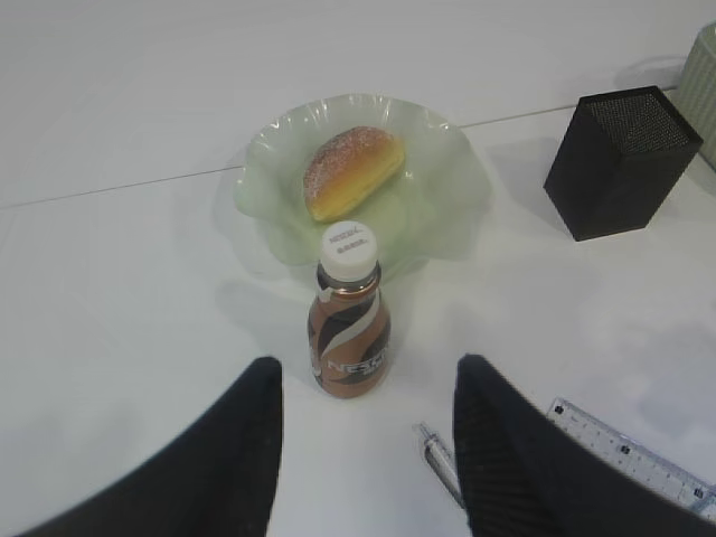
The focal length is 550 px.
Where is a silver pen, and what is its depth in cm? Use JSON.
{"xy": [439, 458], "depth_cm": 38.4}
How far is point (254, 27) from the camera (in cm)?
69.9
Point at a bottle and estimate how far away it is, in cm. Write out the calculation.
Location: (349, 319)
Endpoints: (310, 309), (386, 309)
Span in pixels = 386 - 310 = 76 px
Real span ≈ 4.8 cm
Depth = focal length * real span / span in pixels = 550 * 4.8 / 76 = 34.7 cm
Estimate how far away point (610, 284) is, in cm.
48.1
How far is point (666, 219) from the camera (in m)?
0.524
